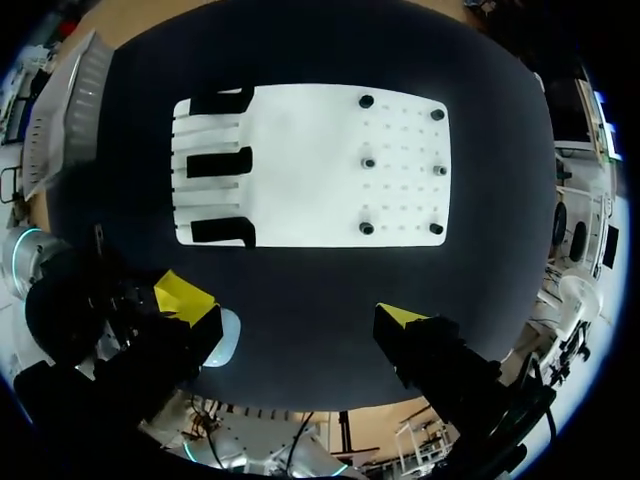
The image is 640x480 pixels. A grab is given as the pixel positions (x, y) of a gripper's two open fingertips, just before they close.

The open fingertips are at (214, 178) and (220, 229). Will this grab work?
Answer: No

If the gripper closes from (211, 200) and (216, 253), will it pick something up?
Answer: Yes

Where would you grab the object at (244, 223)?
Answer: [[226, 205], [230, 249]]

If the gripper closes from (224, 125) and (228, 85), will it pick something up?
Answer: Yes

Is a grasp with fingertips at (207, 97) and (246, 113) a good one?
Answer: No

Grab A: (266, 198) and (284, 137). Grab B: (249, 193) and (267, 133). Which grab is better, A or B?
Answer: B

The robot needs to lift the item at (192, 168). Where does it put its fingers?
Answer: [[225, 143], [225, 187]]

